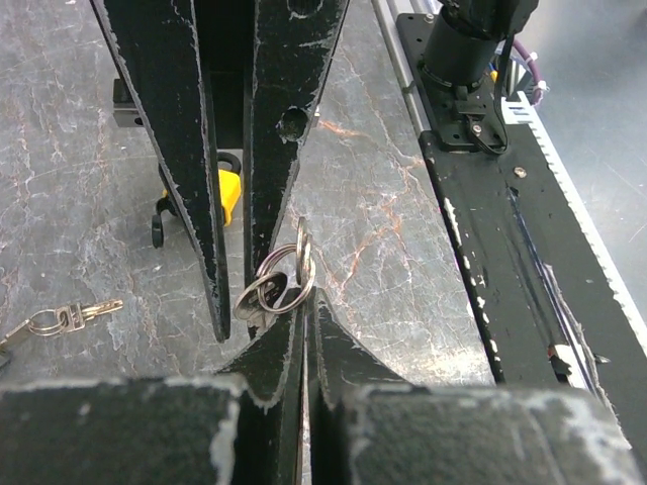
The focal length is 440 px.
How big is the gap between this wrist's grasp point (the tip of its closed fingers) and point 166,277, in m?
0.185

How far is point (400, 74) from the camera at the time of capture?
44.8 cm

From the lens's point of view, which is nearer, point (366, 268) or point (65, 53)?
point (366, 268)

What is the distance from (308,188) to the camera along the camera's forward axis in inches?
14.15

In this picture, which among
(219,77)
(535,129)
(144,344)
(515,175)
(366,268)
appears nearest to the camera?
(219,77)

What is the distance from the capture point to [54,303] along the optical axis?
28.2cm

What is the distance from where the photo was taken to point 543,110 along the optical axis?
0.448 m

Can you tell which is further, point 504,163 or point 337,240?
point 504,163

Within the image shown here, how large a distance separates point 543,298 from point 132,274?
0.302 metres

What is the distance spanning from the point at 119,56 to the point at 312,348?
8.1 centimetres

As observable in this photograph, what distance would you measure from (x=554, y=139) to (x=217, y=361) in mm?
370

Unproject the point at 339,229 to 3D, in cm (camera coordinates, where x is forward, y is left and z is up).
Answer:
(34.2, -1.2, 1.0)

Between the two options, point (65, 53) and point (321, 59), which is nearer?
point (321, 59)

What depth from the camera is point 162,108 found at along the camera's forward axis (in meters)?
0.111

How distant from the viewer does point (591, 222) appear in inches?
14.88

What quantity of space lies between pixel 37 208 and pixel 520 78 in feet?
1.536

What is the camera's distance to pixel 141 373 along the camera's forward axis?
0.268m

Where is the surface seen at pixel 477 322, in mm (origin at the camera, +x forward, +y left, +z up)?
(322, -113, -59)

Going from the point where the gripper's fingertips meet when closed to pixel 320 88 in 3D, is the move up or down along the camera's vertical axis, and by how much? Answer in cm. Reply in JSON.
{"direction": "up", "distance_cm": 6.0}

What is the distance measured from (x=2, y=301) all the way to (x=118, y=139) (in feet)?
0.502

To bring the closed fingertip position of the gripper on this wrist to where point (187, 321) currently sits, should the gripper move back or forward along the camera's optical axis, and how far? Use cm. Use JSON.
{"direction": "forward", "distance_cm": 13.9}

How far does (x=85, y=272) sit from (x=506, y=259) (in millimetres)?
314

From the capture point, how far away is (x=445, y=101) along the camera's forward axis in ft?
1.389

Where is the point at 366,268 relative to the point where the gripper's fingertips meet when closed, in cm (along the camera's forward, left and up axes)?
(17.9, -3.8, 0.0)

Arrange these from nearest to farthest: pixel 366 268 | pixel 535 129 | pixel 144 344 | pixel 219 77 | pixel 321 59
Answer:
pixel 321 59 < pixel 219 77 < pixel 144 344 < pixel 366 268 < pixel 535 129

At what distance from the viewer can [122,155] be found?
350 millimetres

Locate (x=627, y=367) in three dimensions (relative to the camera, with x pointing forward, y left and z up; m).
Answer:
(0.312, -0.215, -0.089)
